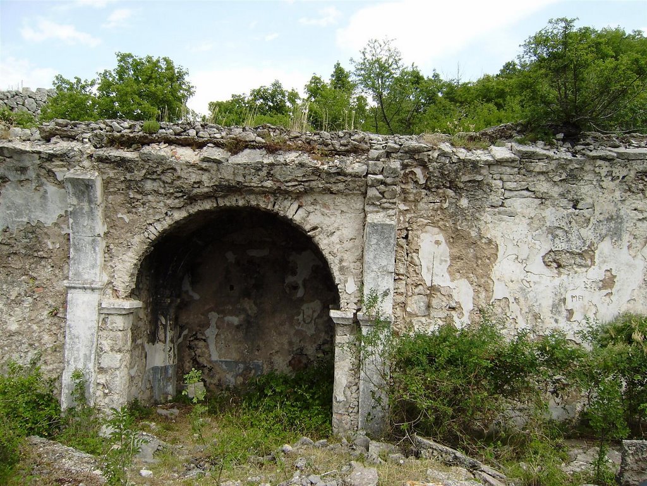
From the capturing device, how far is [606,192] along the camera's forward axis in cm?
525

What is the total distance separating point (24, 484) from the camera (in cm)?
387

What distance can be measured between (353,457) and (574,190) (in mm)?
3784

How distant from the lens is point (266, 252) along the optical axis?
724 cm

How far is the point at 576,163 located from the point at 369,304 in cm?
284

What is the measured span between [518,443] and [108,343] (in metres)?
4.57

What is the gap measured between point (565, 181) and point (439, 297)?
1941 mm

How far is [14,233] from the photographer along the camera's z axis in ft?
17.7

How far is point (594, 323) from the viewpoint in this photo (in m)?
5.18

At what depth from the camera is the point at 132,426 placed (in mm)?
5363

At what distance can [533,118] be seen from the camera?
221 inches

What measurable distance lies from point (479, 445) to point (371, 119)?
1070 cm

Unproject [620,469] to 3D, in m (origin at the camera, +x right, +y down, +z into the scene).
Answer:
(2.54, 1.93, 3.96)

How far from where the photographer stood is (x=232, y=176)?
523 cm

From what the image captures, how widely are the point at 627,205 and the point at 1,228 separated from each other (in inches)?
284

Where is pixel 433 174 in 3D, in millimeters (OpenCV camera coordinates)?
(1257, -779, 5305)

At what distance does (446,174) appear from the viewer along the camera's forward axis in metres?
5.29

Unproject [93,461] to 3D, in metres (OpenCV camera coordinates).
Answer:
(-2.13, 2.02, 4.29)

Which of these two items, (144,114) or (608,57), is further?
(144,114)

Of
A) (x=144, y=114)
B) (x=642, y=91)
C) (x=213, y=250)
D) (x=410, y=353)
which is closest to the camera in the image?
(x=410, y=353)

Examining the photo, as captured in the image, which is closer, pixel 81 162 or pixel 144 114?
pixel 81 162

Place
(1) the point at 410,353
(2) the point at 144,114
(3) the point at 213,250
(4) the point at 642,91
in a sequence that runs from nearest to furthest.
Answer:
(1) the point at 410,353, (4) the point at 642,91, (3) the point at 213,250, (2) the point at 144,114
